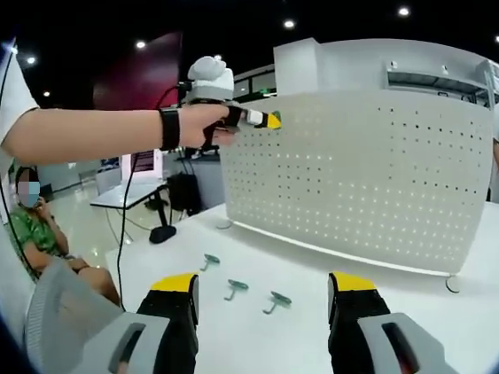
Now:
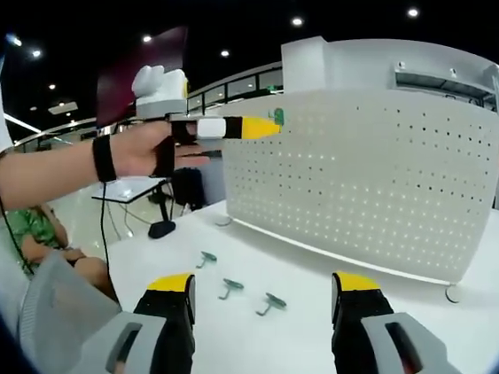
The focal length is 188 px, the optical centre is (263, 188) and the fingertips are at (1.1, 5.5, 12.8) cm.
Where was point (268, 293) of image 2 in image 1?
[274, 292]
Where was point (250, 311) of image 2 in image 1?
[255, 310]
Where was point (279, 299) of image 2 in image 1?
[285, 297]
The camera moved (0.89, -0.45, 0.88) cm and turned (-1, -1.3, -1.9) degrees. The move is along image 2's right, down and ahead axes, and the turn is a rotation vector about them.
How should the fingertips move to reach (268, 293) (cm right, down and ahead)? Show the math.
Same point in image 1: (274, 292)
Lens distortion: too large to triangulate
Depth ≈ 29.3 cm
Right of the camera ≈ 1.0 cm
Down from the camera ≈ 18.6 cm
From the fingertips = (right, down, depth) − fingertips = (1.0, 18.6, 29.3) − (1.1, 5.5, 12.8) = (-0.1, 13.1, 16.5) cm
Would the fingertips close on that exact spot? no
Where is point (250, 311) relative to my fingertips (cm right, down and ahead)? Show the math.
Same point in image 1: (255, 310)
Lens distortion: too large to triangulate
Depth ≈ 27.3 cm
Right of the camera ≈ -2.2 cm
Down from the camera ≈ 21.3 cm
From the fingertips = (right, down, depth) − fingertips = (-2.2, 21.3, 27.3) − (1.1, 5.5, 12.8) = (-3.3, 15.8, 14.5) cm
Would the fingertips close on that exact spot? no
